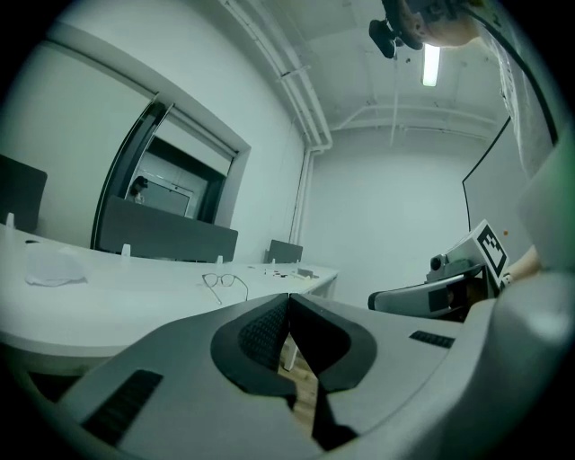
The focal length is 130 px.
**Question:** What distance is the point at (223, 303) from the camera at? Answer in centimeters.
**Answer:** 38.3 cm

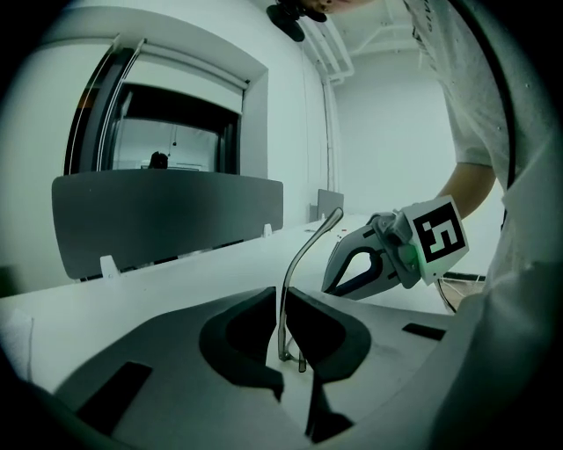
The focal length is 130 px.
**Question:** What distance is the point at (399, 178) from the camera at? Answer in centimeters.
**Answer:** 126.3 cm

